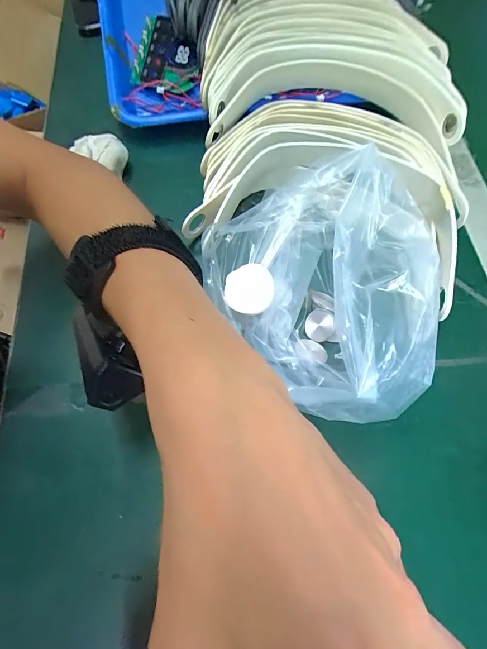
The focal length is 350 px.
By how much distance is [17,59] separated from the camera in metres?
1.06

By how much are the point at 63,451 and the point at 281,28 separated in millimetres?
429

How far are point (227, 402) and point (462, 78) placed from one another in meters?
0.82

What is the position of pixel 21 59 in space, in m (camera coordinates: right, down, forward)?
(-0.682, -0.814, 1.063)

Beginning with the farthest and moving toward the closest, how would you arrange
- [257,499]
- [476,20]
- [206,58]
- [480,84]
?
[480,84] > [476,20] > [206,58] > [257,499]

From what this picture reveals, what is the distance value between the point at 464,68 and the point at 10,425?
0.85 metres

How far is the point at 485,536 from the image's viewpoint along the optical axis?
224 millimetres

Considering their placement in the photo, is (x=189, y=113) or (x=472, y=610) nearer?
(x=472, y=610)

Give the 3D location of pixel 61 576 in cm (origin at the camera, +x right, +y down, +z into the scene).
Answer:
(-11.2, 15.4, 21.2)

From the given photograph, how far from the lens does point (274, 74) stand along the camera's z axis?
323 millimetres

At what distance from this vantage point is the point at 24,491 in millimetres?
230

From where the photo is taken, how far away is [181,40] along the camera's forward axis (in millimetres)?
369

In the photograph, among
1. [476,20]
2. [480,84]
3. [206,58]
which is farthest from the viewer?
[480,84]

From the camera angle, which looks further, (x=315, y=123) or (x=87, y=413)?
(x=315, y=123)

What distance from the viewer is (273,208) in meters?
0.26

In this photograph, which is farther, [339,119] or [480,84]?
[480,84]

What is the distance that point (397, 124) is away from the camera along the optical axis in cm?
32.3

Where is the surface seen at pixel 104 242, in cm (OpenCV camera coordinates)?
(-6.8, -4.0, 16.8)

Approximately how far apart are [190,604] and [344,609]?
0.04m

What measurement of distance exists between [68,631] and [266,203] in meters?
0.30

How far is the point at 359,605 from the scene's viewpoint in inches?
3.80

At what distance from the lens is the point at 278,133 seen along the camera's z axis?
32.2 cm

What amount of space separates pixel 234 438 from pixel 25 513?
20.4 cm
